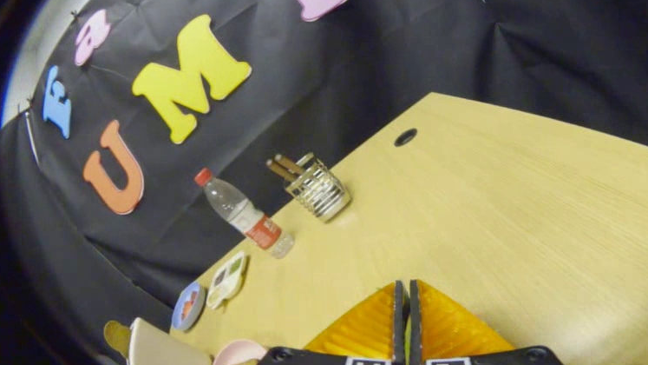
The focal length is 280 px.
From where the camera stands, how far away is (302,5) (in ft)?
2.262

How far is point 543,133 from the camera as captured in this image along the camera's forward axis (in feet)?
0.909

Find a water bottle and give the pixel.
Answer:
(243, 213)

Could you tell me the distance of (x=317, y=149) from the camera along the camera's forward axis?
87.4cm

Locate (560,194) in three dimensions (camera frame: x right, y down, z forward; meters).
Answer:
(0.229, 0.020, 0.203)

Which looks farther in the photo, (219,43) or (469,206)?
(219,43)

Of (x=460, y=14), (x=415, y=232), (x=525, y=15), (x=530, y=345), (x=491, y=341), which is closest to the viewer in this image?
(x=491, y=341)

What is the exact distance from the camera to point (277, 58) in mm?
761

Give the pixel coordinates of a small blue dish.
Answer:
(187, 306)

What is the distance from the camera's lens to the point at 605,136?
18.8cm

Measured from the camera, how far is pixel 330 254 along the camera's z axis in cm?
44.5

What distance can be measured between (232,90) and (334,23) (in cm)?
38.8

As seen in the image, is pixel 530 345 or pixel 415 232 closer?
pixel 530 345

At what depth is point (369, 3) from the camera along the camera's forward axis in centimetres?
69.1

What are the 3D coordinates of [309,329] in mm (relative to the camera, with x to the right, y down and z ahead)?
(-40, 231, 339)

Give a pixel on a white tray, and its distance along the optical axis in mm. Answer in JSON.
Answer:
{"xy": [227, 279], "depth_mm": 634}

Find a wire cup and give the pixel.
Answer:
(319, 188)

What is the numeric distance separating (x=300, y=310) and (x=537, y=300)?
0.327 metres

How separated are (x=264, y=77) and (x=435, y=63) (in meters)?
0.544

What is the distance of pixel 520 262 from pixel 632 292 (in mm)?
115

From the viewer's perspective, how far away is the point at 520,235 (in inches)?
8.45
